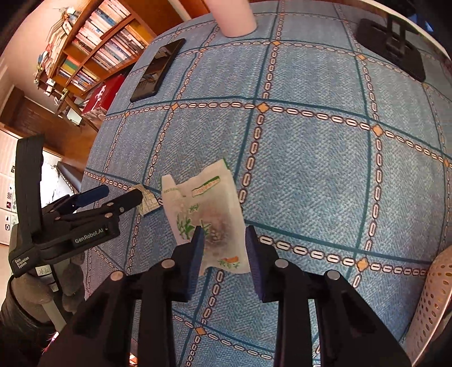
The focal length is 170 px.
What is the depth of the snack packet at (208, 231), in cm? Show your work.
Real size ≈ 9.4 cm
Edges: (194, 176), (217, 267)
Apparent size = √((217 − 194)² + (267 − 176)²) = 94 px
Distance from the camera = focal length × real size ÷ apparent size = 170 × 9.4 ÷ 94 = 17.0 cm
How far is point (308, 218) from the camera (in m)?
0.13
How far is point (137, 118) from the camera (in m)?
0.25
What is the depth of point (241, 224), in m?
0.15
